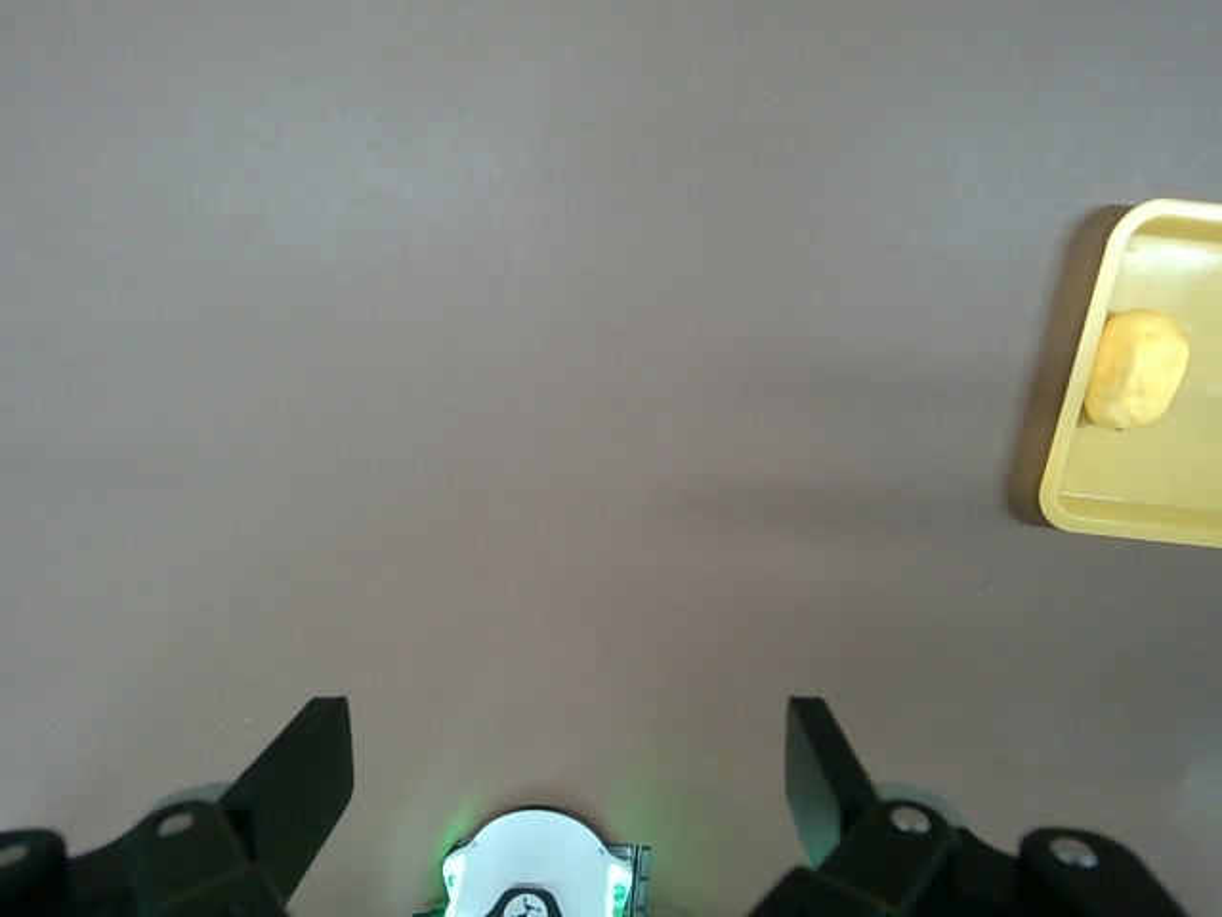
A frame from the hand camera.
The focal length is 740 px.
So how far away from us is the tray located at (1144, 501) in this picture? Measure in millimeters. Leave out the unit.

624

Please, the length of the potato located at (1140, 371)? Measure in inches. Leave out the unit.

4

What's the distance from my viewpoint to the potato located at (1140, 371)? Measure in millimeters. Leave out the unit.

564

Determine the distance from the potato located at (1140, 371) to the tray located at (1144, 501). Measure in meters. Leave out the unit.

0.13

